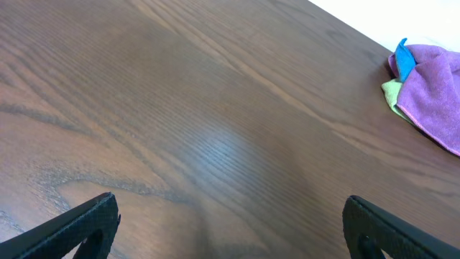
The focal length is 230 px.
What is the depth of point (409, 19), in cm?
49.9
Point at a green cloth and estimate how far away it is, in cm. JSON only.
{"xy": [392, 86], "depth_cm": 39.5}
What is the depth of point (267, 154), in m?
0.254
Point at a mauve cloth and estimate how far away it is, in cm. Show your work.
Pixel: (428, 97)
Edges: (428, 45), (428, 134)
Apparent size = 134 - 45 = 89 px
Actual size ≈ 14.9 cm
Distance from the camera = focal length × actual size / apparent size = 230 × 14.9 / 89 = 38.5 cm
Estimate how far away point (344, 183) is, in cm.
26.6
